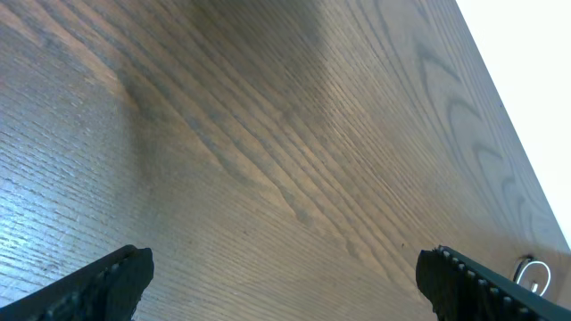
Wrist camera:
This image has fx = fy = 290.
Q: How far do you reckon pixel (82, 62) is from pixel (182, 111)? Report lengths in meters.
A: about 0.065 m
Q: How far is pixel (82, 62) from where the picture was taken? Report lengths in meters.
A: about 0.175 m
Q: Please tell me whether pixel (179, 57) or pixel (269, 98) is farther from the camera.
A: pixel (269, 98)
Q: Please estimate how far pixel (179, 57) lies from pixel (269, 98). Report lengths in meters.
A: about 0.077 m
